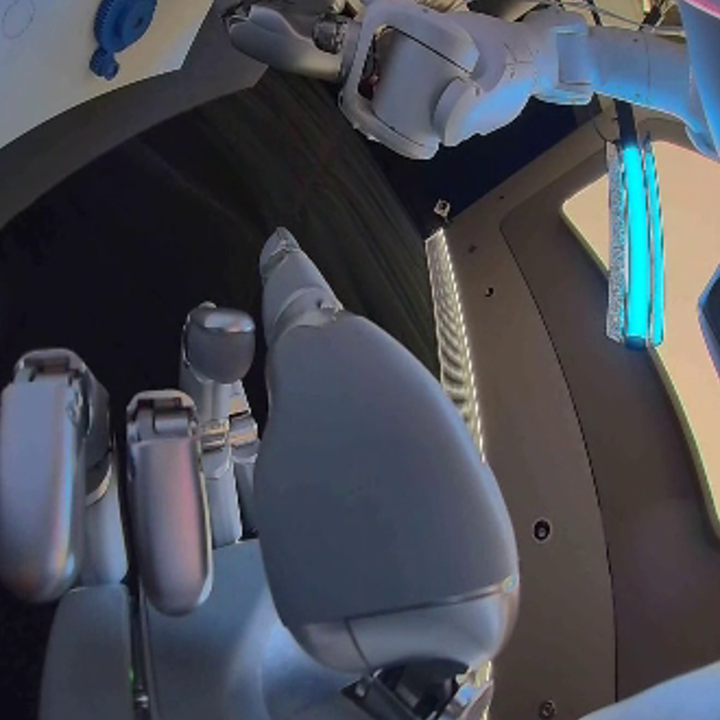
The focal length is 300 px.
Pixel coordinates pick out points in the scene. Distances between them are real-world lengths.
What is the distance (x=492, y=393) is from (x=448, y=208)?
1.649 metres

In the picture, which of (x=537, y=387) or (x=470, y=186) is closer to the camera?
(x=537, y=387)

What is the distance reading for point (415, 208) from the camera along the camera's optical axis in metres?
2.699

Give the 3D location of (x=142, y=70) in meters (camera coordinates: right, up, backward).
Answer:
(-0.218, 0.263, -0.201)

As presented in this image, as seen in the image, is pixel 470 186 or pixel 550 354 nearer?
pixel 550 354

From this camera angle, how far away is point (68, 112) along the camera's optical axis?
5.64 inches

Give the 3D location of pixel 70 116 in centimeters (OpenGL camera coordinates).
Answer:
(-26.1, 19.7, -15.0)

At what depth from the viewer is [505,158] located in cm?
247.0

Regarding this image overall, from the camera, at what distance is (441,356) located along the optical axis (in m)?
2.110

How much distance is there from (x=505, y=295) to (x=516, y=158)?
132.7cm

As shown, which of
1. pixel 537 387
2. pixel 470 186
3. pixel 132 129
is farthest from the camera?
pixel 470 186

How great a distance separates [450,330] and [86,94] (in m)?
2.224

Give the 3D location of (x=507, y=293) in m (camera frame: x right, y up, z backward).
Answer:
(1.069, 0.372, -2.013)

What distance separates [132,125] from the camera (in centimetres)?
26.8

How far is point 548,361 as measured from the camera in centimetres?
160.0

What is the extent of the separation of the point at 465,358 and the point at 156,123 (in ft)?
6.461

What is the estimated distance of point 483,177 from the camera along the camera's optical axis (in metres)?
2.603

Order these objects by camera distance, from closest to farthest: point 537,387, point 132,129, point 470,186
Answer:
1. point 132,129
2. point 537,387
3. point 470,186

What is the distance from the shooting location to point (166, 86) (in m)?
0.282

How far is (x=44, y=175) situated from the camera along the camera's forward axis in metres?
0.160

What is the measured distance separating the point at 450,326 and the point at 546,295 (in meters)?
0.712

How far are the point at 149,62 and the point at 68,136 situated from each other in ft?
0.367
